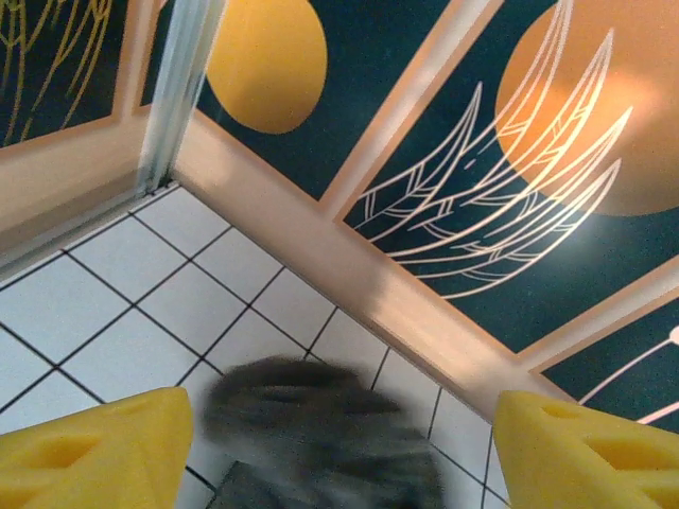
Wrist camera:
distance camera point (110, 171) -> The camera is 56 centimeters from point (110, 171).
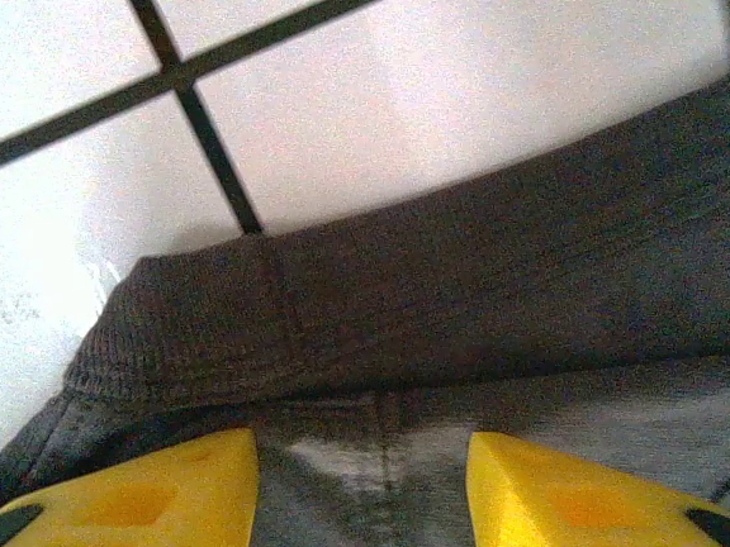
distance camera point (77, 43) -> The camera is 8 centimeters from point (77, 43).
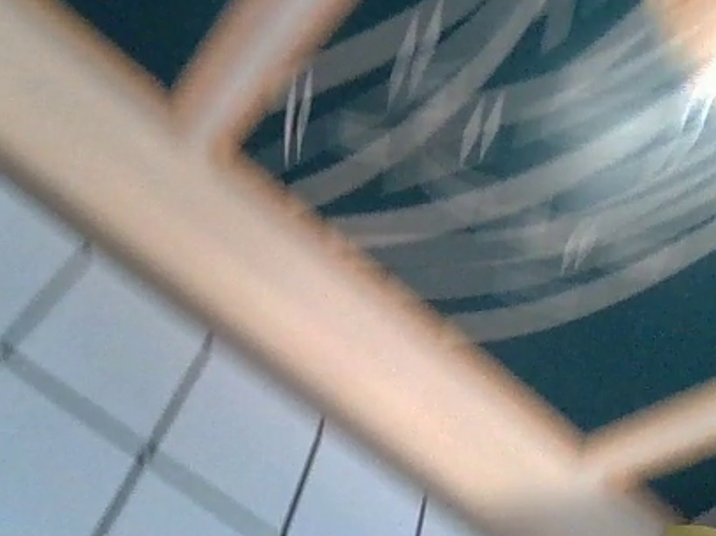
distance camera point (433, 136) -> The camera is 37 centimeters from point (433, 136).
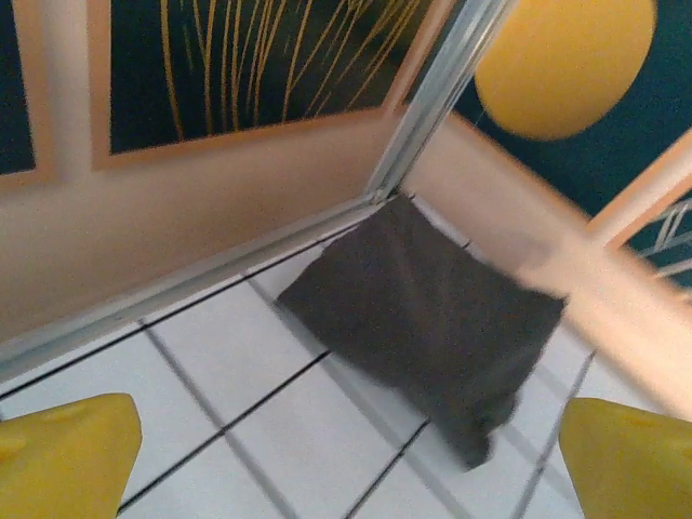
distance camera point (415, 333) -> The camera is 38 centimeters from point (415, 333).
